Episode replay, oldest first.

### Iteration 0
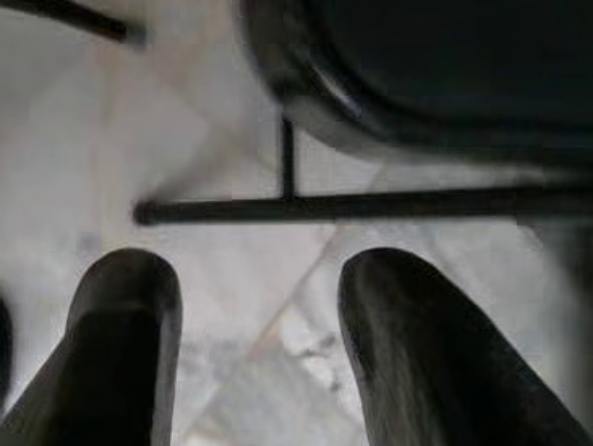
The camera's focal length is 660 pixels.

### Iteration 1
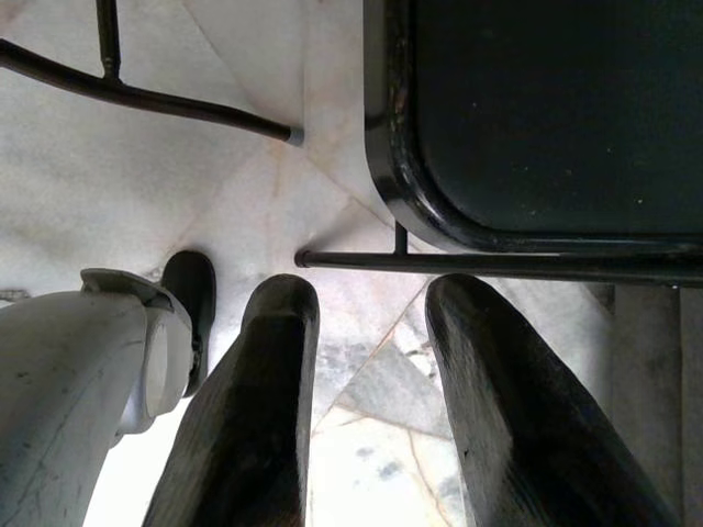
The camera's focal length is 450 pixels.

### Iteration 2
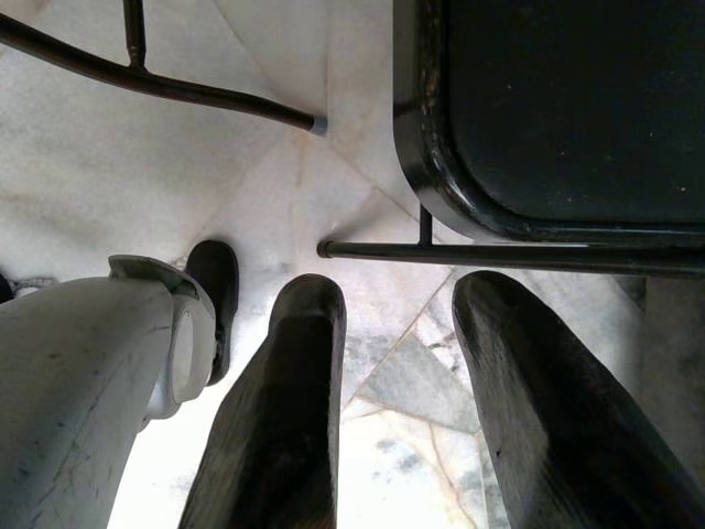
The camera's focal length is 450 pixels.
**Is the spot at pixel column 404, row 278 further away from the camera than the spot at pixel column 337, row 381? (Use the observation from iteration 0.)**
No

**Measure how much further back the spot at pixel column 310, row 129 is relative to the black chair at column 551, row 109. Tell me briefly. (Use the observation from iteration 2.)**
About 39.5 cm further away.

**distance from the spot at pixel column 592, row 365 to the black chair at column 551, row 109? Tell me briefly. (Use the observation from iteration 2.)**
Best guess: 18.3 cm.

